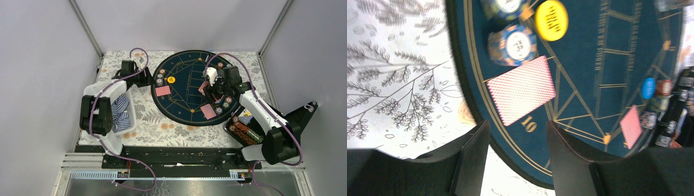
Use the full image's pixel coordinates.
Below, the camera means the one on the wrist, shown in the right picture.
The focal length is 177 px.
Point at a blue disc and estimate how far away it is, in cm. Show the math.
Location: (648, 87)
Endpoints: (647, 99), (649, 77)
Size in the image = sqrt((649 - 647)^2 + (99 - 77)^2) = 22 px
Real size: about 5.2 cm
Depth = focal length * real size / size in the image = 177 * 5.2 / 22 = 41.8 cm
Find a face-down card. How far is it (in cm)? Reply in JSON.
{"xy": [520, 90], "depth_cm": 22.9}
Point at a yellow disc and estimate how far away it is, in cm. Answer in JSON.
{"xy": [552, 19], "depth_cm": 22.9}
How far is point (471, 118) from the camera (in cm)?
20.4
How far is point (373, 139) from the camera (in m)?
0.160
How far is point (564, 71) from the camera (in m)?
0.264
